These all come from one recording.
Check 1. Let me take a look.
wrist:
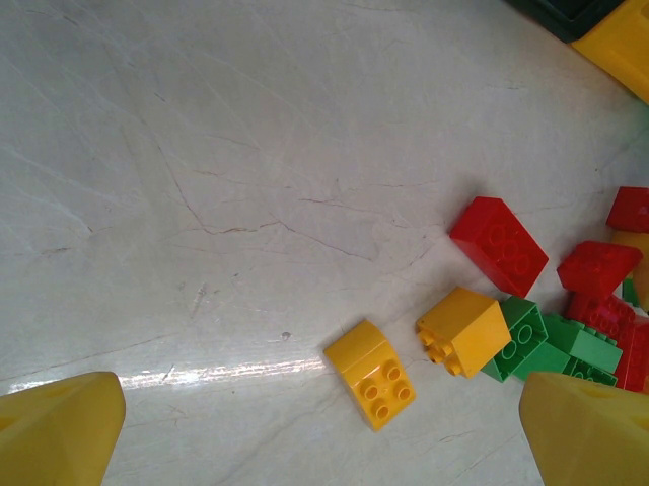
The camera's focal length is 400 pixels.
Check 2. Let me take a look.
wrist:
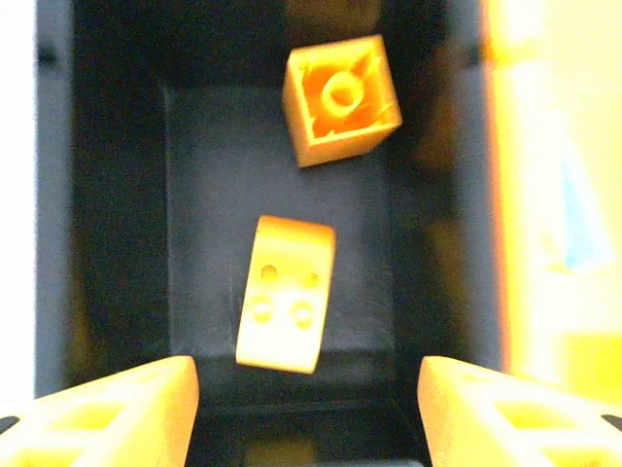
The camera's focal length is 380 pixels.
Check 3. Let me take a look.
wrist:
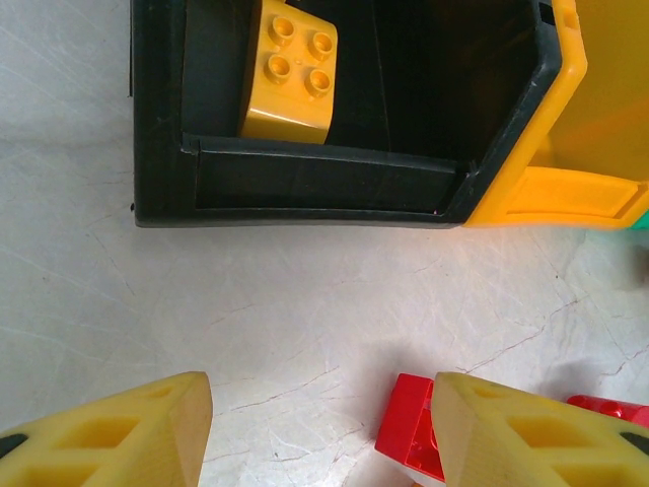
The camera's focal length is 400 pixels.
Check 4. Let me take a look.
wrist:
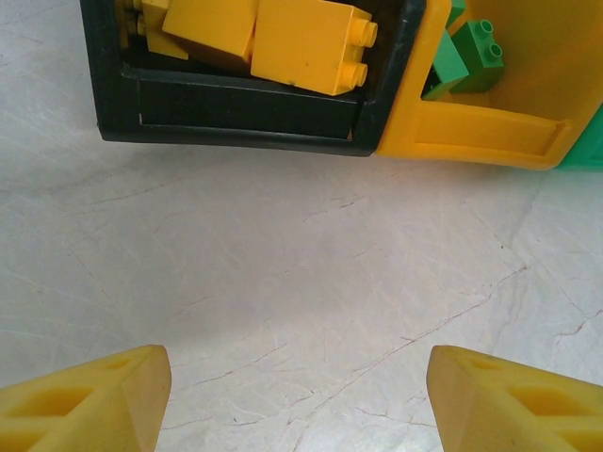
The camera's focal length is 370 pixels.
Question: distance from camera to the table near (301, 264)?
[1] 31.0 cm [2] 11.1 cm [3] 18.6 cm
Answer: [3]

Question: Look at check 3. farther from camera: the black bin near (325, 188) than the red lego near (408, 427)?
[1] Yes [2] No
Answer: [2]

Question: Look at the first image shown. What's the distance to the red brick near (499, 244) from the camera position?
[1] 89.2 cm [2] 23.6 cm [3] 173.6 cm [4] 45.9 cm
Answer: [2]

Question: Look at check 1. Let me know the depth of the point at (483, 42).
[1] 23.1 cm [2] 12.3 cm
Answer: [1]

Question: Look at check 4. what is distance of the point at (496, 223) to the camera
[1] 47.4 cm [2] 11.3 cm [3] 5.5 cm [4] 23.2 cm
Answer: [4]

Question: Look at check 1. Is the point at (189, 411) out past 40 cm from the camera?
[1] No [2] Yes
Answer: [1]

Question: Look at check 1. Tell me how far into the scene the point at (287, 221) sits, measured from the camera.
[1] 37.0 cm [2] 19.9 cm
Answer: [2]

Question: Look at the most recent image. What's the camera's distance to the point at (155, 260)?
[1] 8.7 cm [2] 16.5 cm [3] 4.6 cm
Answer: [2]

